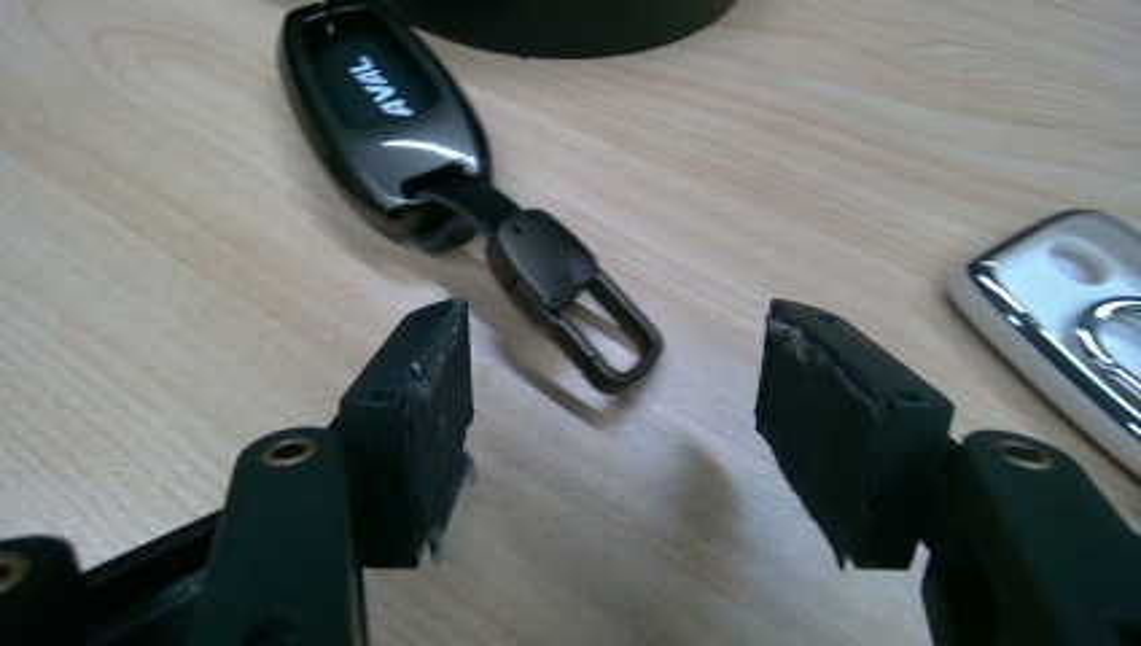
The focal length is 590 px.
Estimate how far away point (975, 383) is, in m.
0.13
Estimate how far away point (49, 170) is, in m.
0.15
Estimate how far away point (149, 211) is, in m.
0.14
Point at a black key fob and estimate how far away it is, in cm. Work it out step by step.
Position in the image: (386, 114)
Edge pixels: (325, 162), (451, 78)
Size in pixels = √((451 - 325)² + (162 - 78)²) = 151 px
Physical size ≈ 3.9 cm
Distance = focal length × physical size / size in pixels = 590 × 3.9 / 151 = 15.2 cm
